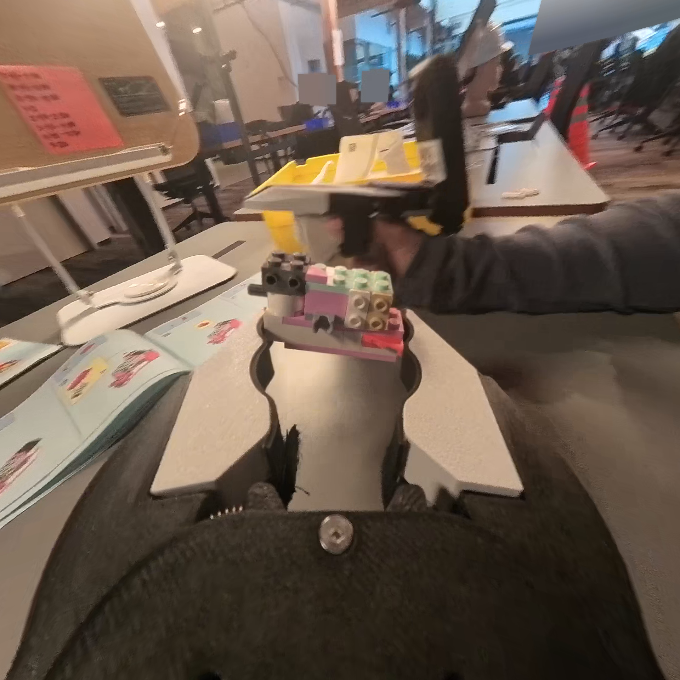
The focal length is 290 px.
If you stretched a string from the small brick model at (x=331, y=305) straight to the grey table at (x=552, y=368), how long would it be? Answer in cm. Roughly 19.7 cm.
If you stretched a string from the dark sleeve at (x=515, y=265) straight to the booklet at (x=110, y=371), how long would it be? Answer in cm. Roughly 36.0 cm.
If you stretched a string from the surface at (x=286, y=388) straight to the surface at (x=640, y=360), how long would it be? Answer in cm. Roughly 26.5 cm.
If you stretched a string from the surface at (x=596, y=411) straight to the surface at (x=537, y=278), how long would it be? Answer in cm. Roughly 11.3 cm.
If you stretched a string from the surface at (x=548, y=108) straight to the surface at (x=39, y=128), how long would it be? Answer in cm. Roughly 308.7 cm.
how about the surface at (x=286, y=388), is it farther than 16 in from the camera No.
